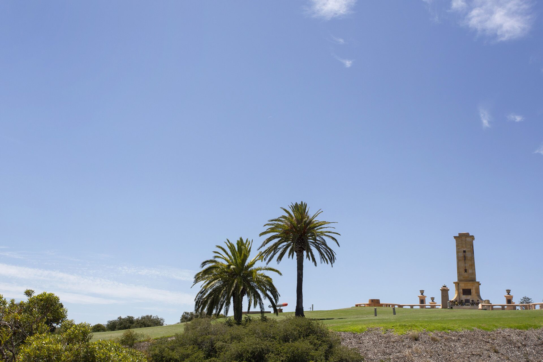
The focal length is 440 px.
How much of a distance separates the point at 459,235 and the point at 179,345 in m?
57.0

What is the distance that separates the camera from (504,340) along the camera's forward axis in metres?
27.1

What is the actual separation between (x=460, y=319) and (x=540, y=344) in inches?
273

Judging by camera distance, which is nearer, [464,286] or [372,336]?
[372,336]

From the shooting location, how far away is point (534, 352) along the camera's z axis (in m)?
25.6

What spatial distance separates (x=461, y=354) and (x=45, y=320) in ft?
72.1

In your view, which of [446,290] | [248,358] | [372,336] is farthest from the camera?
[446,290]

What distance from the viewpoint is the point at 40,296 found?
1670 centimetres

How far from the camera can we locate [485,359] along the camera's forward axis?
2473 cm

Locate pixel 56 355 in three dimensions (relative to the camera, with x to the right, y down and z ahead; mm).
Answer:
(-6383, 5182, 12984)

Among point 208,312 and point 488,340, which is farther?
point 208,312

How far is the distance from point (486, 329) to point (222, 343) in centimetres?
1745

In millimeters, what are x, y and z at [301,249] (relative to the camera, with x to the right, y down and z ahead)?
(3003, 6746, 43156)

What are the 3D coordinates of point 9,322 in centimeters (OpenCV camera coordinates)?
(-955, 515, 1592)

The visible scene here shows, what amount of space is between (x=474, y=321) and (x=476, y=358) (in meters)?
7.18

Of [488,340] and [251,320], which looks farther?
[251,320]

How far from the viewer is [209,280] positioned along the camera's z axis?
35.8 m

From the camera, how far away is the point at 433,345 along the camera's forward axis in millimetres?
26422

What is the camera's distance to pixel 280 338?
84.0ft

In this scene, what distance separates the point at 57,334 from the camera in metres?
16.4

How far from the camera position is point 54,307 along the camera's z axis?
1700cm

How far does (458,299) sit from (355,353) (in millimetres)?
48193

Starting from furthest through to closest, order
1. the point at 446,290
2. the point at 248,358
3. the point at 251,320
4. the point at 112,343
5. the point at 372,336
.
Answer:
the point at 446,290 → the point at 251,320 → the point at 372,336 → the point at 248,358 → the point at 112,343
